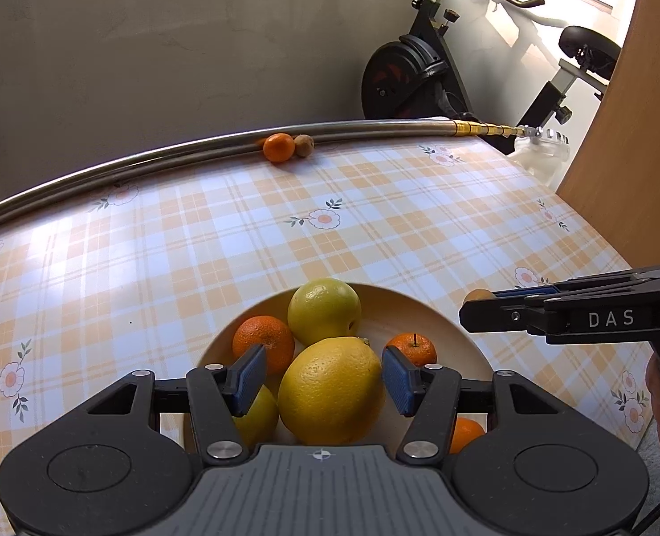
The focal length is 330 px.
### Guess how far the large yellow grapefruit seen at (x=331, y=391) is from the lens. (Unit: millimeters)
124 millimeters

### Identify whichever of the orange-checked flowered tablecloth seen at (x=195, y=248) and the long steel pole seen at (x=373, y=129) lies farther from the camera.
the long steel pole

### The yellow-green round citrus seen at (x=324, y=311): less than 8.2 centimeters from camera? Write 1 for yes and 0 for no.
0

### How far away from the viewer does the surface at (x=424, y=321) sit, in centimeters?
23.0 centimeters

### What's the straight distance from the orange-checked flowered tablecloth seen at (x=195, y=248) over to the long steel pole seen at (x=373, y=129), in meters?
0.313 meters

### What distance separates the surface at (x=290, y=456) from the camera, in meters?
0.058 meters

